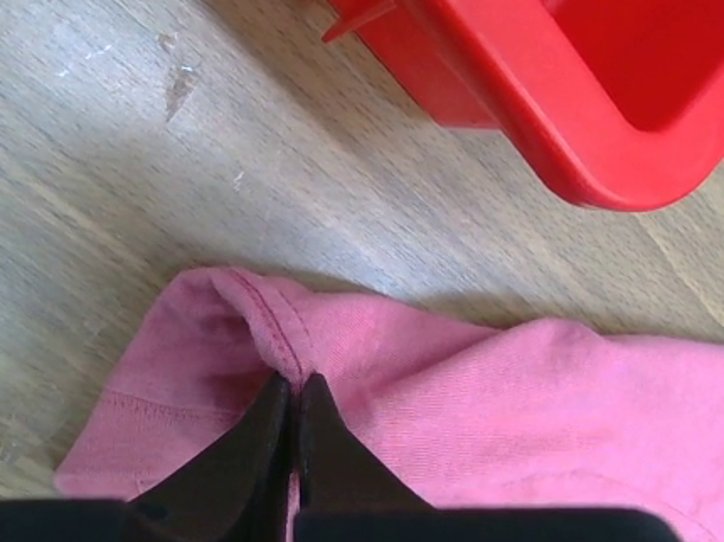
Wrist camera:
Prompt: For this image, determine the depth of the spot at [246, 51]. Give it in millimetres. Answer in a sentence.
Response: The spot at [246, 51] sits 167 millimetres from the camera.

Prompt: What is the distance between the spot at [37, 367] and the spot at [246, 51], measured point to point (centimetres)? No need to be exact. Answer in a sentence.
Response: The distance from the spot at [37, 367] to the spot at [246, 51] is 10 centimetres.

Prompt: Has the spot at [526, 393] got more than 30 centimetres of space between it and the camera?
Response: No.

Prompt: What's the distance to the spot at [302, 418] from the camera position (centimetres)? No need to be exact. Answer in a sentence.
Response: In camera coordinates, the spot at [302, 418] has a depth of 12 centimetres.

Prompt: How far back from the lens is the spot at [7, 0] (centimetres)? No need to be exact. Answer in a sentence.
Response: The spot at [7, 0] sits 15 centimetres from the camera.

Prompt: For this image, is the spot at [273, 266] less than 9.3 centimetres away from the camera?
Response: No.

